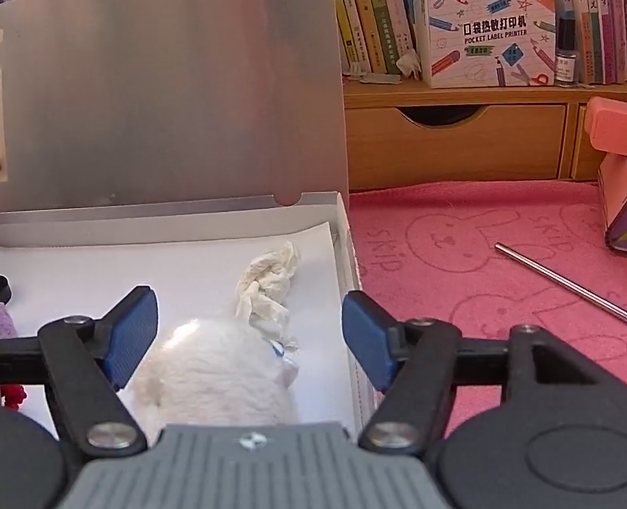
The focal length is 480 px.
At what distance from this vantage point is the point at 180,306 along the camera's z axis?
0.285 meters

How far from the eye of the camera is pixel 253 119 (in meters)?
0.338

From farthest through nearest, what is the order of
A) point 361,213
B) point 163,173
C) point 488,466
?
1. point 361,213
2. point 163,173
3. point 488,466

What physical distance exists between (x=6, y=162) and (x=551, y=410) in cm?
41.8

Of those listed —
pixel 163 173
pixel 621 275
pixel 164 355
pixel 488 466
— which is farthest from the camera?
pixel 163 173

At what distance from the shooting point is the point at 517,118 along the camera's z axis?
1.199ft

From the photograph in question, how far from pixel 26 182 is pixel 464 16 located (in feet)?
1.268

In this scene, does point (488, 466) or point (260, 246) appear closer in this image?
point (488, 466)

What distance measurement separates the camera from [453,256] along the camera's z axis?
0.325m

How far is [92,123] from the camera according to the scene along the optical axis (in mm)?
341

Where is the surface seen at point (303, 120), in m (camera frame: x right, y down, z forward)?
(-0.006, -0.096, 0.336)

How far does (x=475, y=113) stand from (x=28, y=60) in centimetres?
37.9

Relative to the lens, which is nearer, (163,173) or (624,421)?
(624,421)

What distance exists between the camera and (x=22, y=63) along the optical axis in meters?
0.324

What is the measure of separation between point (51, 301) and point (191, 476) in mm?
285

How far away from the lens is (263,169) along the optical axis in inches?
13.61

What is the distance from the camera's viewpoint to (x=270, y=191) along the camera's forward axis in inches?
13.72

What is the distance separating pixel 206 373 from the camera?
18.0cm

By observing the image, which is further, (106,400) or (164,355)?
(164,355)

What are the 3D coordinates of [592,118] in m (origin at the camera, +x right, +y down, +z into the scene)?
(0.214, -0.093, 0.308)

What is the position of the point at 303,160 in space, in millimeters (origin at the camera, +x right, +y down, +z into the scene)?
(-7, -67, 342)

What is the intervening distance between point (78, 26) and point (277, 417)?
1.092 feet

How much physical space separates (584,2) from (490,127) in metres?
0.148
